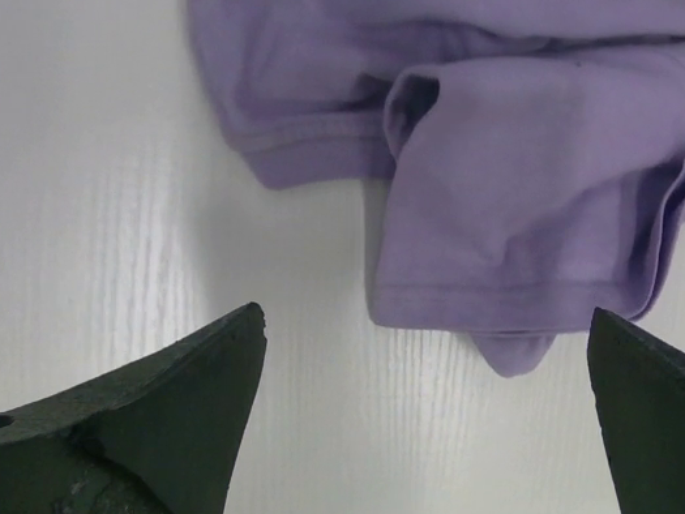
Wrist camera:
**Question:** Which of the spot at pixel (599, 378) or the spot at pixel (157, 178) is the shorter distance from the camera? Reply in plain English.
**Answer:** Between the spot at pixel (599, 378) and the spot at pixel (157, 178), the one closer to the camera is the spot at pixel (599, 378).

**Question:** Is the spot at pixel (681, 98) less than 4 inches out from the lens?
**Answer:** no

**Question:** How far does the camera sit from the spot at pixel (435, 478)? Answer in inches. Reply in plain English.
**Answer:** From the viewpoint of this photo, the spot at pixel (435, 478) is 10.4 inches away.

